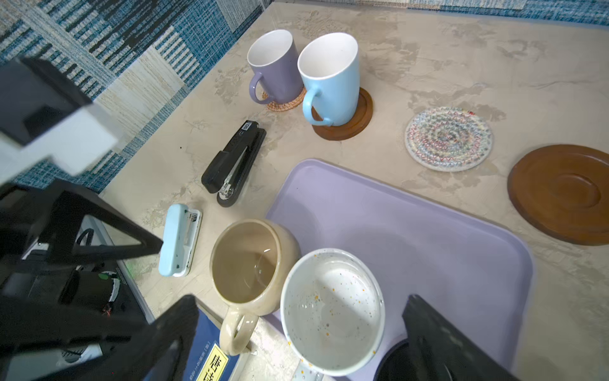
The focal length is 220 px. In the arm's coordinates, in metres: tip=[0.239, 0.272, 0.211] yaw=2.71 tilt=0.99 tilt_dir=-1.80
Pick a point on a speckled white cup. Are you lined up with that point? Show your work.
Speckled white cup: pixel (333, 304)
Going straight down, the gripper lands at: (346, 310)
Gap right in the image ~ -0.015 m
Gap up in the image ~ 0.006 m
Image right, in the arm's axes = (cos(yaw), sin(yaw)) = (cos(2.71), sin(2.71)) = (-0.908, 0.418)
Image up, in the arm's axes = (-sin(yaw), cos(yaw)) = (-0.418, -0.908)
Move = gap right * image right + gap up * image up = -0.015 * (-0.908, 0.418) + 0.006 * (-0.418, -0.908) = (0.011, -0.012) m
Target = tip + move = (0.239, 0.272) + (0.011, -0.012) = (0.250, 0.260) m
Length of the move = sqrt(0.011**2 + (-0.012)**2) = 0.016 m
Lined up (within 0.02 m)? 0.016 < 0.02, so yes
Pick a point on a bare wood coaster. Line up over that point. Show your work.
Bare wood coaster: pixel (333, 132)
Going straight down, the gripper lands at: (346, 310)
Gap right in the image ~ 0.005 m (measured in the arm's xy plane; from this camera angle, the point appears left of the landing spot)
Gap up in the image ~ 0.248 m
Image right, in the arm's axes = (cos(yaw), sin(yaw)) = (cos(2.71), sin(2.71)) = (-0.908, 0.418)
Image up, in the arm's axes = (-sin(yaw), cos(yaw)) = (-0.418, -0.908)
Move = gap right * image right + gap up * image up = 0.005 * (-0.908, 0.418) + 0.248 * (-0.418, -0.908) = (-0.108, -0.223) m
Target = tip + move = (0.239, 0.272) + (-0.108, -0.223) = (0.131, 0.049) m
Length of the move = sqrt((-0.108)**2 + (-0.223)**2) = 0.248 m
Lined up already (within 0.02 m)? 0.248 >= 0.02, so no
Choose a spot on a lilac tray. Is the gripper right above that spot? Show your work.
Lilac tray: pixel (434, 253)
Going straight down, the gripper lands at: (346, 310)
Gap right in the image ~ 0.110 m
Gap up in the image ~ 0.056 m
Image right, in the arm's axes = (cos(yaw), sin(yaw)) = (cos(2.71), sin(2.71)) = (-0.908, 0.418)
Image up, in the arm's axes = (-sin(yaw), cos(yaw)) = (-0.418, -0.908)
Move = gap right * image right + gap up * image up = 0.110 * (-0.908, 0.418) + 0.056 * (-0.418, -0.908) = (-0.123, -0.005) m
Target = tip + move = (0.239, 0.272) + (-0.123, -0.005) = (0.116, 0.267) m
Length of the move = sqrt((-0.123)**2 + (-0.005)**2) = 0.123 m
Lined up (within 0.02 m)? 0.123 >= 0.02, so no
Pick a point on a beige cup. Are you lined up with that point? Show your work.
Beige cup: pixel (257, 251)
Going straight down, the gripper lands at: (346, 310)
Gap right in the image ~ -0.113 m
Gap up in the image ~ 0.068 m
Image right, in the arm's axes = (cos(yaw), sin(yaw)) = (cos(2.71), sin(2.71)) = (-0.908, 0.418)
Image up, in the arm's axes = (-sin(yaw), cos(yaw)) = (-0.418, -0.908)
Move = gap right * image right + gap up * image up = -0.113 * (-0.908, 0.418) + 0.068 * (-0.418, -0.908) = (0.074, -0.109) m
Target = tip + move = (0.239, 0.272) + (0.074, -0.109) = (0.313, 0.163) m
Length of the move = sqrt(0.074**2 + (-0.109)**2) = 0.132 m
Lined up (within 0.02 m)? 0.132 >= 0.02, so no
